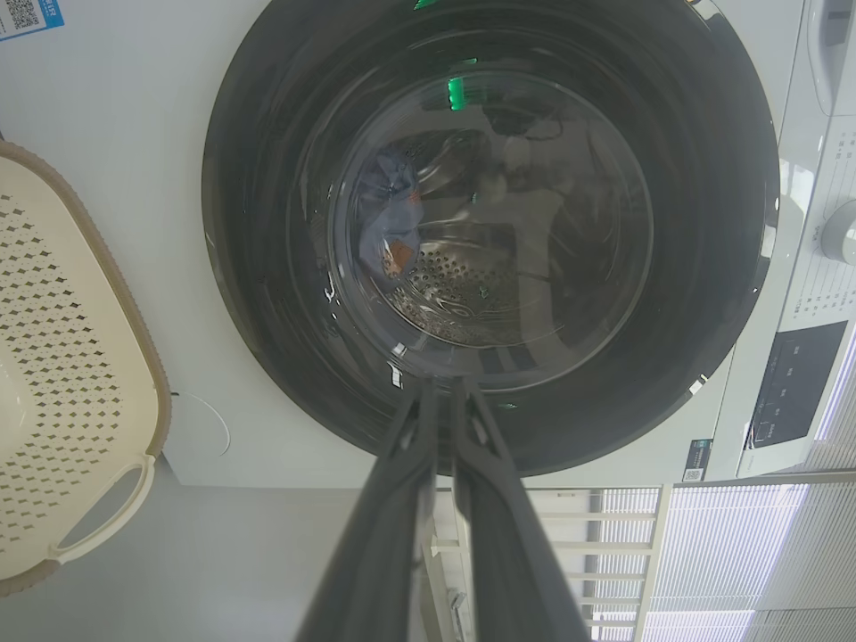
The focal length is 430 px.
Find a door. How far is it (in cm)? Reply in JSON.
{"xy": [259, 224], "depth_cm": 34.6}
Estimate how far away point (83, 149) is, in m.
0.36
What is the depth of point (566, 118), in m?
0.34
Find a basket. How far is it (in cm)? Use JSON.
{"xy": [1, 358], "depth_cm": 36.7}
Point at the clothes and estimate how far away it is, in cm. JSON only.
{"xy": [389, 224], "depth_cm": 42.8}
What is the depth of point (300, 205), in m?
0.35
